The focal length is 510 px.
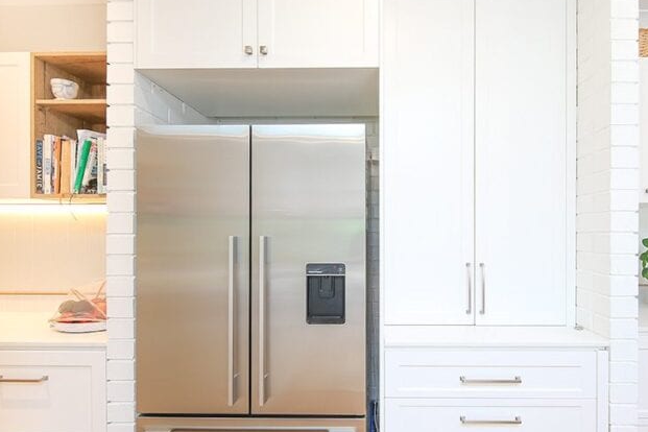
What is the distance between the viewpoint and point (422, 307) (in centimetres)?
227

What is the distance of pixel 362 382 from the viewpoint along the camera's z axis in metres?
1.90

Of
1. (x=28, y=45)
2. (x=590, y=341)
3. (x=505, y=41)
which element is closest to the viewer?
(x=590, y=341)

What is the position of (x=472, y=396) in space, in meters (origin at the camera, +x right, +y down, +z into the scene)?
(0.58, 0.70, 1.92)

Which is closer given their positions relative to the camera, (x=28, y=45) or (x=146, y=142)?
(x=146, y=142)

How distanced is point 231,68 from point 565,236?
1.58 meters

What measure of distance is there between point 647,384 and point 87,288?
2561mm

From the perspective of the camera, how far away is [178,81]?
2.21 m

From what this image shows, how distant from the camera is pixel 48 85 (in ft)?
8.70

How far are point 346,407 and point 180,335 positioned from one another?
683mm

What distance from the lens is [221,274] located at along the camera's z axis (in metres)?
1.95

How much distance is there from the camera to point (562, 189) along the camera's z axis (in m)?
2.18

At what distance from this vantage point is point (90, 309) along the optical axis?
7.64 ft

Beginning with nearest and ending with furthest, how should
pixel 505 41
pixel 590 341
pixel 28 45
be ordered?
pixel 590 341
pixel 505 41
pixel 28 45

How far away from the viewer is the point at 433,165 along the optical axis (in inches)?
89.6

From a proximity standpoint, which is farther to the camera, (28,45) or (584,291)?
(28,45)

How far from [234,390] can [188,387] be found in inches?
7.0

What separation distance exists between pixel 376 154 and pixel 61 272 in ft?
5.82

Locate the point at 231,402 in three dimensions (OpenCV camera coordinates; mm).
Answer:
(-338, 696, 1935)

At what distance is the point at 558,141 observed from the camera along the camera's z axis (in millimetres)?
2188

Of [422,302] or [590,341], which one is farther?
[422,302]

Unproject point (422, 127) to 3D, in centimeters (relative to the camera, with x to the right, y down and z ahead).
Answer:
(45, -40, 229)

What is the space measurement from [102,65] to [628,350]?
2.70 meters
